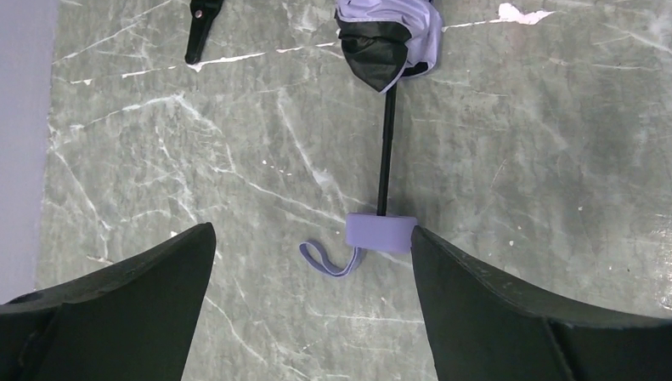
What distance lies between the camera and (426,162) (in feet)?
0.88

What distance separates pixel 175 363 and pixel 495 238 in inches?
8.18

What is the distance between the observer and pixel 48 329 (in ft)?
0.20

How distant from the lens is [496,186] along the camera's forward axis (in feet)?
0.81

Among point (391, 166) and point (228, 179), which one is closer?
point (391, 166)

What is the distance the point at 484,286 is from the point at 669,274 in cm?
19.4

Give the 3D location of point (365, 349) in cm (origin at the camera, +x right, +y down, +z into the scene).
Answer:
(2.3, 12.2, 28.2)

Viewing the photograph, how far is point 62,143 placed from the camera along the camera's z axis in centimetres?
48.1

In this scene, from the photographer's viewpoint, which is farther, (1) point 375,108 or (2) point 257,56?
(2) point 257,56

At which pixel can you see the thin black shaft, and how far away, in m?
[385, 147], 0.269 m

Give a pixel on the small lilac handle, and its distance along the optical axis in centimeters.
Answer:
(381, 232), 25.1 centimeters

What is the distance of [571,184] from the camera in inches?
9.01

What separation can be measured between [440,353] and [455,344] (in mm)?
18

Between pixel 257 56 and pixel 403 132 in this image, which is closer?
pixel 403 132

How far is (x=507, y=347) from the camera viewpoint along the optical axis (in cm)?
7.1

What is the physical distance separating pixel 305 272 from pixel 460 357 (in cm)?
22.3

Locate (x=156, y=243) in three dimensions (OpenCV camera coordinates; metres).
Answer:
(-0.194, 0.057, 0.391)

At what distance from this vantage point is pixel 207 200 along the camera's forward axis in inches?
14.19

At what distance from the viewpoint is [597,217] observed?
0.22m
